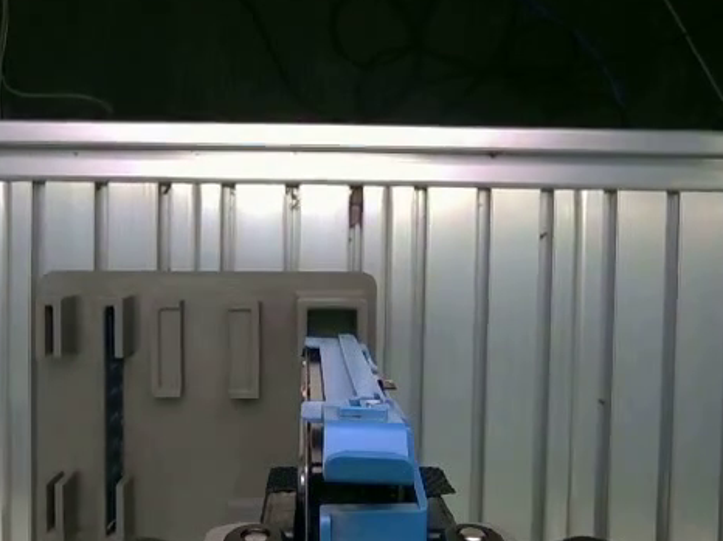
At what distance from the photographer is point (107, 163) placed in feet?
1.22

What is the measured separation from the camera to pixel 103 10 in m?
1.16

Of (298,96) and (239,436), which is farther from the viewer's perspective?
(298,96)

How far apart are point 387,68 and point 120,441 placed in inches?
39.40

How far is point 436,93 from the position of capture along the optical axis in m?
1.22

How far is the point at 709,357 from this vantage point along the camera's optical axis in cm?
40.7

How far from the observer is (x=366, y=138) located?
382mm

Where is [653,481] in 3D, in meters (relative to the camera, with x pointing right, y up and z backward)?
(0.186, -0.134, -0.407)

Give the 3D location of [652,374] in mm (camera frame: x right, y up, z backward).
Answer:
(184, -66, -404)

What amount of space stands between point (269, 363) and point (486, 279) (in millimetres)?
145

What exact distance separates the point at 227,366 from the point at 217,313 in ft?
0.11

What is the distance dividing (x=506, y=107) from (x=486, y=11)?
193 mm

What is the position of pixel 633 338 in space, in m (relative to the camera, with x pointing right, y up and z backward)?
(0.172, -0.043, -0.403)

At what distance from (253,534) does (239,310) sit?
0.26 metres

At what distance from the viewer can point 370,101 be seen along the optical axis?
1208 millimetres

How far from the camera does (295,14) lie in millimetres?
1189

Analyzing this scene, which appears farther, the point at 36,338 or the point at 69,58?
the point at 69,58

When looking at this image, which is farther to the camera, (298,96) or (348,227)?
(298,96)

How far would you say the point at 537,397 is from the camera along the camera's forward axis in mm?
399

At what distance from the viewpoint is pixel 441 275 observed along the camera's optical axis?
0.39 metres

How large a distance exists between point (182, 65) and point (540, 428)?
1.04 metres

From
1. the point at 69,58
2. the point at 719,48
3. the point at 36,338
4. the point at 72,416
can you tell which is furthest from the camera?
the point at 719,48

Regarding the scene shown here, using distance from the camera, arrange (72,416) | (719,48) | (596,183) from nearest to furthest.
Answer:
1. (72,416)
2. (596,183)
3. (719,48)
